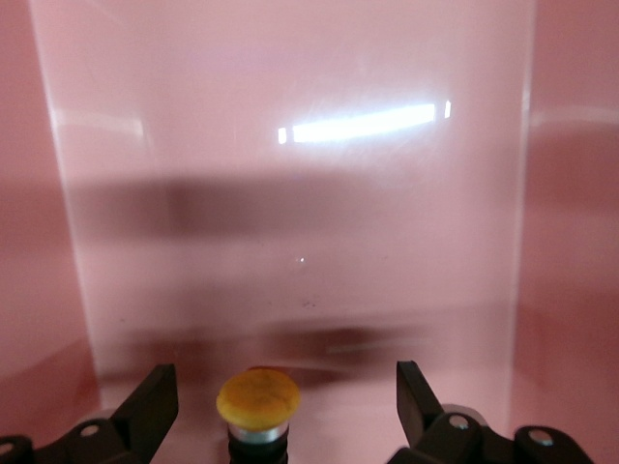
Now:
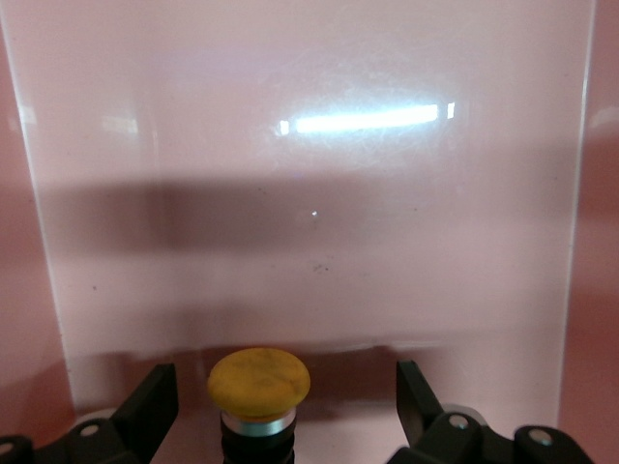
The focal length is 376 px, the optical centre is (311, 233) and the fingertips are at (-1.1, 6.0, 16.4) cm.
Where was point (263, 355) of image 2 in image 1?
[262, 376]
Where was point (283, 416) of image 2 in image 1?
[278, 426]
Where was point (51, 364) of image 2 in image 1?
[77, 340]
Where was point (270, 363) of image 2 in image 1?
[267, 384]
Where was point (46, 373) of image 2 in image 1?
[73, 348]
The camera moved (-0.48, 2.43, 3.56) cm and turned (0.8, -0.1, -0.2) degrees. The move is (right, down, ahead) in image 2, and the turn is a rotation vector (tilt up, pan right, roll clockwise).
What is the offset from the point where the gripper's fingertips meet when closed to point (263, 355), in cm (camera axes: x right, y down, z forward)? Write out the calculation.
Same point in image 1: (262, 376)
Lens distortion: small
Corrected for the turn = (262, 376) rotated by (-0.8, 0.1, 0.2) degrees = (262, 382)
Parallax in y = 382 - 355 = 27 px
Pixels from centre = 382 - 233 = 149 px
Depth = (focal length * move down - pixels from centre * move ahead) / parallax = (376 * 2.43 - 149 * 3.56) / 27 = (913.68 - 530.44) / 27 = 383.24 / 27 = 14.2 cm
Right of the camera = (x - centre x) * depth / focal length = (263 - 311) * 14.2 / 376 = -1.8 cm
Down from the camera = (y - centre y) * depth / focal length = (355 - 233) * 14.2 / 376 = 4.6 cm
Offset = (right, down, depth) - fingertips = (-1.8, 4.6, 14.2) - (-1.1, 6.0, 16.4) = (-0.7, -1.4, -2.2) cm
Between the fingers? maybe
